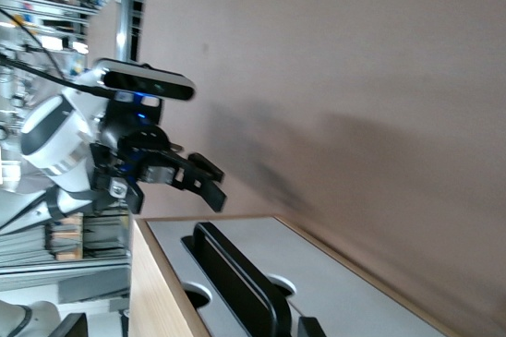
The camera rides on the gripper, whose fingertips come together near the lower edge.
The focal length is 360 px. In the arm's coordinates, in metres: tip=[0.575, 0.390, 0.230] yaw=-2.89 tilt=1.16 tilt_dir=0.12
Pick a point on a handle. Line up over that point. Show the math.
Handle: at (257, 303)
Where the gripper would land: (489, 272)
Offset right in the image ~ -0.069 m
Offset up in the image ~ -0.018 m
Image right, in the arm's axes = (cos(yaw), sin(yaw)) = (cos(-2.89), sin(-2.89)) = (-0.969, -0.249)
Image up, in the arm's axes = (-sin(yaw), cos(yaw)) = (0.249, -0.969)
Move = offset right * image right + offset up * image up = -0.069 * (-0.969, -0.249) + (-0.018) * (0.249, -0.969) = (0.062, 0.035) m
New position = tip + move = (0.575, 0.390) + (0.062, 0.035) = (0.637, 0.425) m
Length of the move = sqrt(0.062**2 + 0.035**2) = 0.071 m
Lined up before the move (within 0.02 m)? 0.071 >= 0.02, so no
